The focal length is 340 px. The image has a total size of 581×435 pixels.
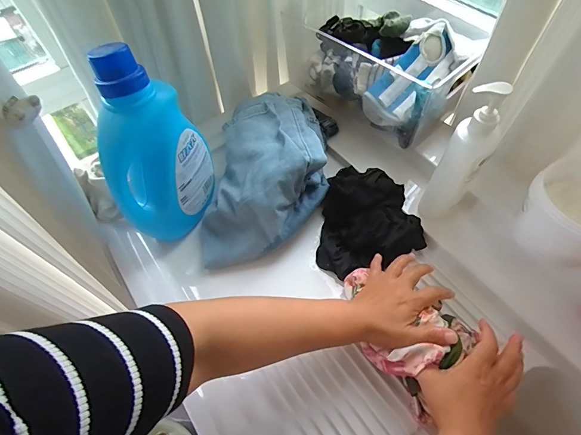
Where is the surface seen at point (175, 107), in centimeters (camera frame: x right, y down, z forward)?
(-16.0, -15.2, 47.7)

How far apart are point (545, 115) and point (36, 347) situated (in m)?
0.649

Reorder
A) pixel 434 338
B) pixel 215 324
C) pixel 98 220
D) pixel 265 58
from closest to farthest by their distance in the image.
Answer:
pixel 215 324 < pixel 434 338 < pixel 98 220 < pixel 265 58

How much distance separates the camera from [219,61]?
2.212ft

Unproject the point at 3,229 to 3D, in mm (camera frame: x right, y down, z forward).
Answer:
(-432, 18, 519)

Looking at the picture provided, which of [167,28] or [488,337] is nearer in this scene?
[488,337]

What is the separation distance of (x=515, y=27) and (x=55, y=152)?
662 millimetres

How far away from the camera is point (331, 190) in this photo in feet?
1.889

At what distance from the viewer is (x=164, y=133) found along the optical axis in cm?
46.8

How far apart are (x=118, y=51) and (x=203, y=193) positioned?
0.244 meters

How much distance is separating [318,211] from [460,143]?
0.815 ft

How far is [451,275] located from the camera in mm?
545

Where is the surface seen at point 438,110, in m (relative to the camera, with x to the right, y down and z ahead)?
(0.251, -0.181, 0.584)

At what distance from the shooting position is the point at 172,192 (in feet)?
1.705

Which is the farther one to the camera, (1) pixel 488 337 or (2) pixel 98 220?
(2) pixel 98 220

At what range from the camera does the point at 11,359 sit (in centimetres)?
24.2

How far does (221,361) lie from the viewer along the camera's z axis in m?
0.345

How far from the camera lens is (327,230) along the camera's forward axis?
59.0 cm

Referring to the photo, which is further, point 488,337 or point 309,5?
point 309,5

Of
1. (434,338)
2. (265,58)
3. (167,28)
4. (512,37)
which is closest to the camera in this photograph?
(434,338)

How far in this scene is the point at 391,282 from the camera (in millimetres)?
468

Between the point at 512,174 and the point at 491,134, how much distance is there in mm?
156

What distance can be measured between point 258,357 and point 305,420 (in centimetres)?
12.8
